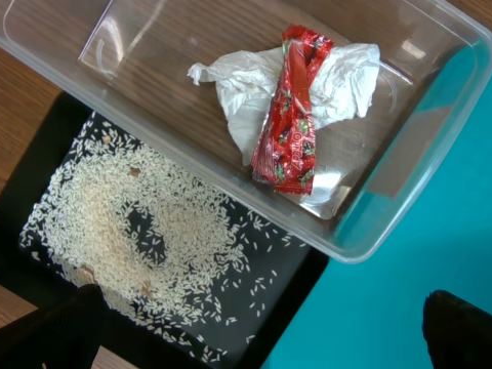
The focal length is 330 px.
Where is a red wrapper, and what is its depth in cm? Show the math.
Position in the image: (284, 153)
Edges: (279, 191), (303, 26)
Span in the image = √((303 - 279)² + (191 - 26)²) = 167 px
Actual span ≈ 13.3 cm
Distance = focal length × actual span / span in the image = 330 × 13.3 / 167 = 26.3 cm
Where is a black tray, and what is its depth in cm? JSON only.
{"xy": [2, 261], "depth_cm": 30.6}
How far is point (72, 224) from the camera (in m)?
0.32
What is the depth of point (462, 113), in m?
0.22
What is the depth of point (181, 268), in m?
0.32
